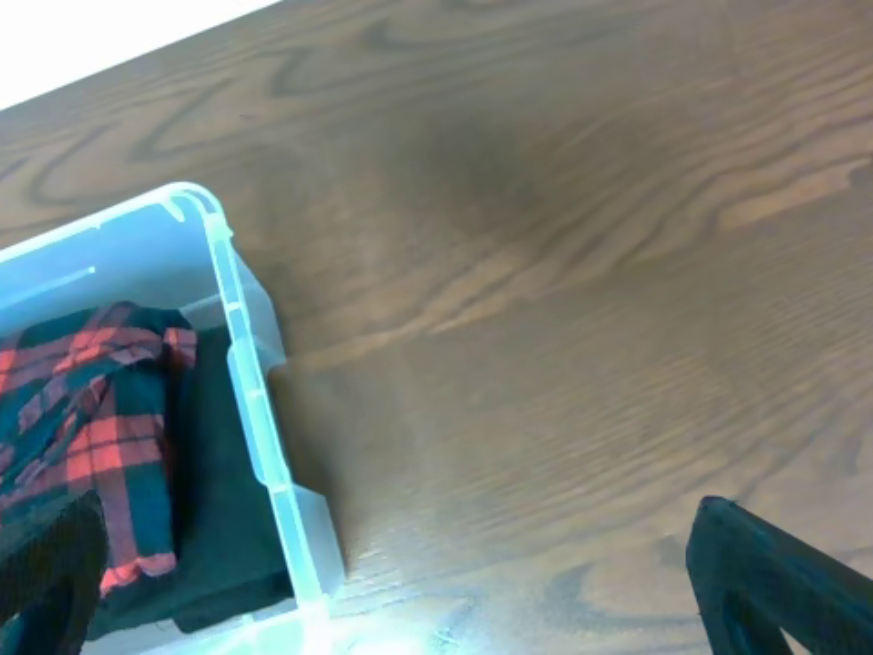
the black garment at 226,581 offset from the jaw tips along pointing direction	17.8 centimeters.
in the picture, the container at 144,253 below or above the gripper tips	Above.
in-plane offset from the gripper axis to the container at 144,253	16.5 centimeters to the left, 4.5 centimeters down.
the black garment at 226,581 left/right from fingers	10.1 centimeters to the left.
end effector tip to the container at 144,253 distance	33.9 centimeters.
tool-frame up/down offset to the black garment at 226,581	20.8 centimeters down.
